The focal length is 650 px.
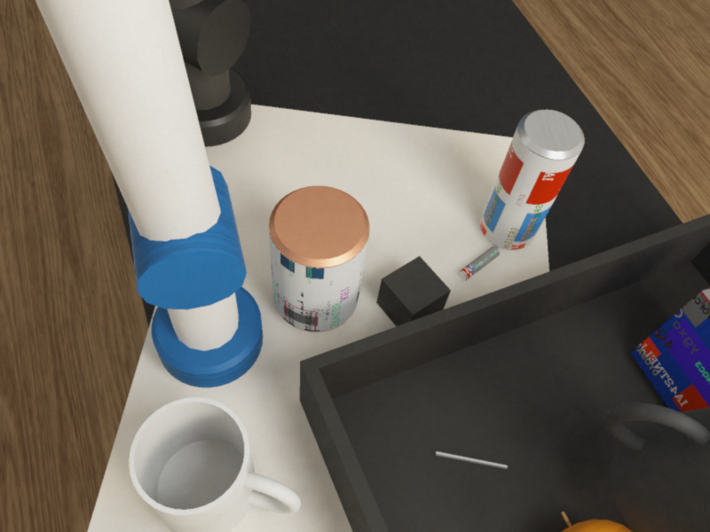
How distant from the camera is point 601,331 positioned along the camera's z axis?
0.569 m

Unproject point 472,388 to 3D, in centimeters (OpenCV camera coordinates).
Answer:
(9.6, 10.0, 53.1)

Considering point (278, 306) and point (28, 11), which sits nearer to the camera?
point (278, 306)

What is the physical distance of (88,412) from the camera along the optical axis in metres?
1.218

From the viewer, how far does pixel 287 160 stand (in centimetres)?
64.9

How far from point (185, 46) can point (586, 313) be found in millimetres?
414

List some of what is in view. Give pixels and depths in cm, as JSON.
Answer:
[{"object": "mug", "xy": [201, 469], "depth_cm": 47.9}, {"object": "block", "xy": [412, 293], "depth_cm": 53.1}, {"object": "can", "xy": [531, 177], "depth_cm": 52.3}]

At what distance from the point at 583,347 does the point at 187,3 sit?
43.8 centimetres

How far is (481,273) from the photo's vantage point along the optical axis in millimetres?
595

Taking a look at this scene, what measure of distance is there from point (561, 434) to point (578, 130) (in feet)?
0.788

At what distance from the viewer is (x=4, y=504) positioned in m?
1.122

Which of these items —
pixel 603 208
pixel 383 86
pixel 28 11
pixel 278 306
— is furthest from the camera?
pixel 28 11

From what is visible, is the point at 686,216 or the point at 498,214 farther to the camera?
the point at 686,216

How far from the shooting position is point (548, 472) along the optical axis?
19.66 inches

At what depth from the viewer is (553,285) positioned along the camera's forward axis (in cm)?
51.3

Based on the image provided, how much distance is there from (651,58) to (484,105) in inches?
57.25

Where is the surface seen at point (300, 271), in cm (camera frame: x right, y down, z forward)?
(-3.9, 0.4, 46.9)

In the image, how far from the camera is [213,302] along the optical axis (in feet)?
1.378
